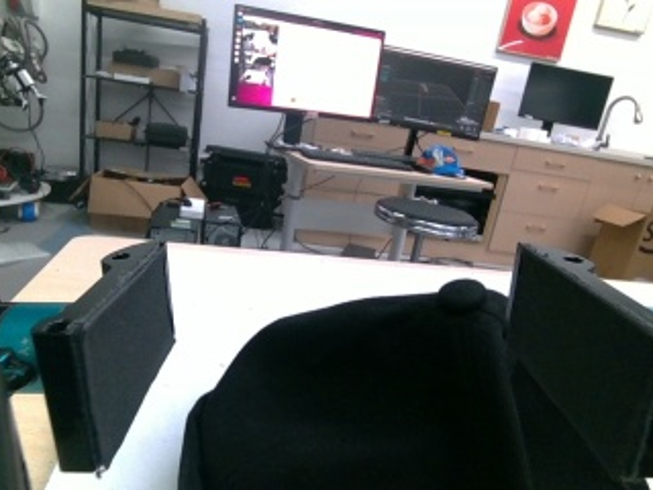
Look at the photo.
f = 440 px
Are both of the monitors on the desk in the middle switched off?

No, the monitors there are switched on.

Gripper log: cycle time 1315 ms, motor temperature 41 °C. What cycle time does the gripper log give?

The log gives a cycle time of 1315 ms.

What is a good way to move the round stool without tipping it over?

Hold the seat with both hands.

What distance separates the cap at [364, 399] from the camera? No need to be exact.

About 17 centimetres.

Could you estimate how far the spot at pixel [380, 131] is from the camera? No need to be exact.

About 279 centimetres.

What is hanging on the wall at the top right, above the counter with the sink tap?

It is a red picture showing a white bowl or cup.

